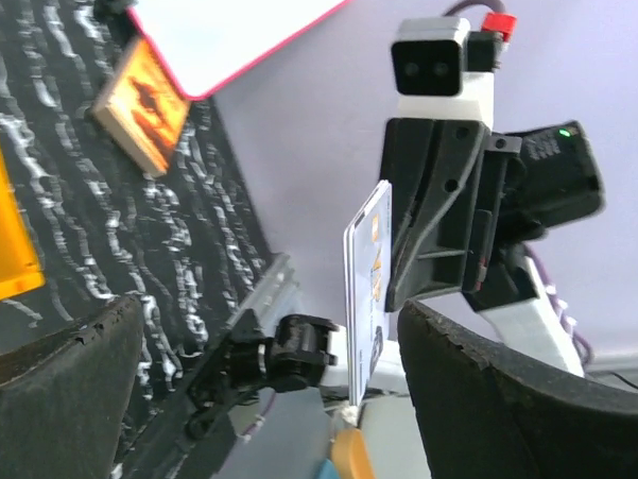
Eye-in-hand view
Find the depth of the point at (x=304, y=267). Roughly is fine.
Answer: 88 centimetres
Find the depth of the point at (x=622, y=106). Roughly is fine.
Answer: 65 centimetres
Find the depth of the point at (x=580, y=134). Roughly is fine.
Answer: 32 centimetres
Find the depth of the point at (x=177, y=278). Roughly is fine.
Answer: 56 centimetres
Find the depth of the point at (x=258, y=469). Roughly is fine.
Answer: 64 centimetres
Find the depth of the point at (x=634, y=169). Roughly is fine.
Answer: 68 centimetres
